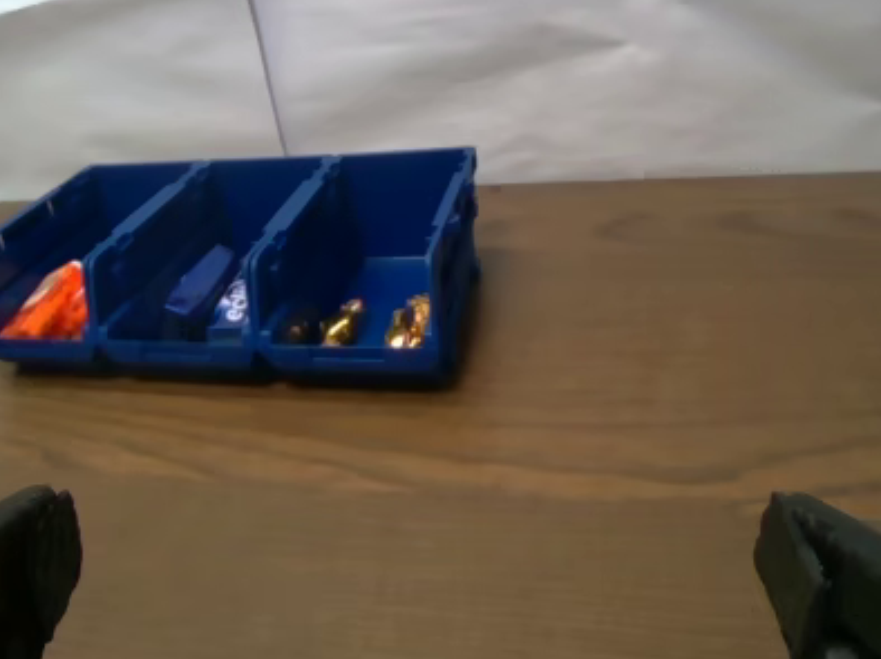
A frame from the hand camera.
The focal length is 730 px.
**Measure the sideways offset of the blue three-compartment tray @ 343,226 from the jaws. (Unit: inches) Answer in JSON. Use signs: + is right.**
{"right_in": -2.4}

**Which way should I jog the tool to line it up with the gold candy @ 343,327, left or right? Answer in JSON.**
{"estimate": "left"}

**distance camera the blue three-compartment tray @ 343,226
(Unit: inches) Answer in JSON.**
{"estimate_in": 19.2}

